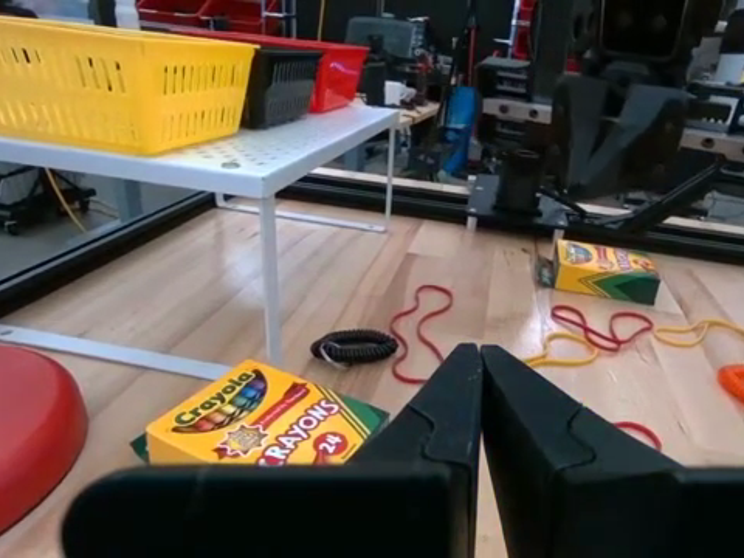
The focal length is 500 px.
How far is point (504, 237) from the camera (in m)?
0.611
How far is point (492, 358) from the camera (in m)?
0.098
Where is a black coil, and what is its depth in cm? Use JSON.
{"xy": [354, 346], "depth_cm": 35.6}
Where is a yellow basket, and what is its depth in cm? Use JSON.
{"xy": [84, 86], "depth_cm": 24.9}
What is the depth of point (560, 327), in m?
0.425
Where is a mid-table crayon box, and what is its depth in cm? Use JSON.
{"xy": [264, 419], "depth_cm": 25.2}
